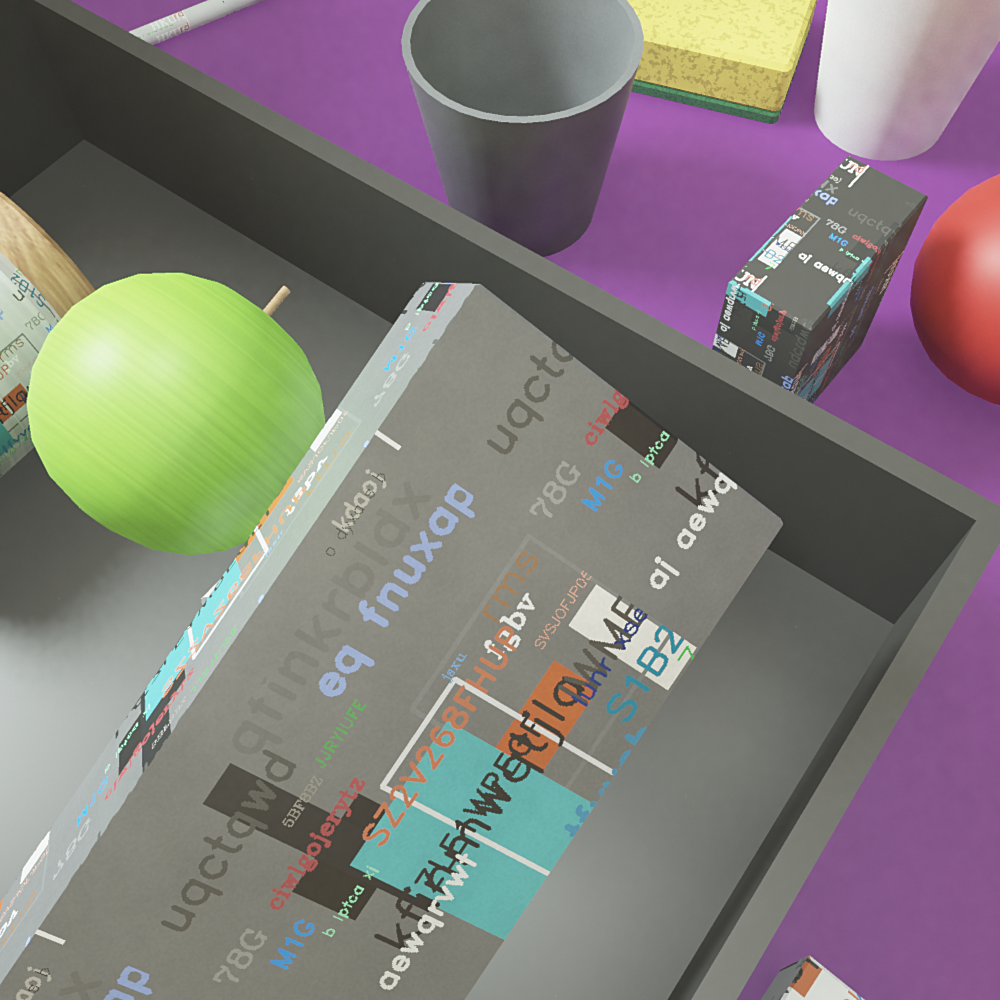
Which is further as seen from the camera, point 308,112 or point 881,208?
point 308,112

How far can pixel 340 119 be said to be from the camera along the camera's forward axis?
0.47m

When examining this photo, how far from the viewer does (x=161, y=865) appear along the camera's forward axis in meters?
0.20

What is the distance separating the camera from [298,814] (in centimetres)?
20.4

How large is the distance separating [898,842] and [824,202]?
0.20 meters

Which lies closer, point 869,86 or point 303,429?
point 303,429

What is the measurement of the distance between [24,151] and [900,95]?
1.164 feet

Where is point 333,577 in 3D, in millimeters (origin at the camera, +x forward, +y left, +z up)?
(197, 31, -14)

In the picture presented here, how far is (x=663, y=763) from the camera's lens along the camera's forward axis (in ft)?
1.06

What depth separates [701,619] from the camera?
0.739ft

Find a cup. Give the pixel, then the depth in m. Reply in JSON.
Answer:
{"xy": [523, 75], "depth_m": 0.424}

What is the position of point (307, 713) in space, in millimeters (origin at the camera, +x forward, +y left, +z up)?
(201, 36, -40)

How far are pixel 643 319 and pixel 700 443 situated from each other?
0.151ft

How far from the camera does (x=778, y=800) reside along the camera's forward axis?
1.045 ft

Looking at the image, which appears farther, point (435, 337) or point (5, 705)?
point (5, 705)

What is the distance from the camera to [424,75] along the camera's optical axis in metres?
0.39

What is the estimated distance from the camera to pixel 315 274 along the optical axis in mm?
419

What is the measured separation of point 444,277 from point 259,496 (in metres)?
0.12
